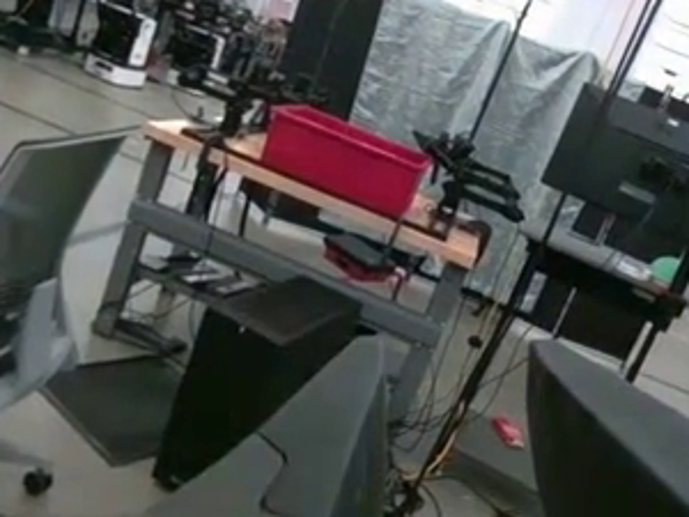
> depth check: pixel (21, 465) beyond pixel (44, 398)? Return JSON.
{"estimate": false}
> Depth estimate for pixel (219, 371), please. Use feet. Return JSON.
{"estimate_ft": 6.7}
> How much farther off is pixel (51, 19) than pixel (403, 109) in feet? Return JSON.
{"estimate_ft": 3.4}
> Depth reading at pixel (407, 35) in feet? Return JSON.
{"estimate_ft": 15.3}
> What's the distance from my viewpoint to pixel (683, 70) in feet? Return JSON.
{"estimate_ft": 14.5}
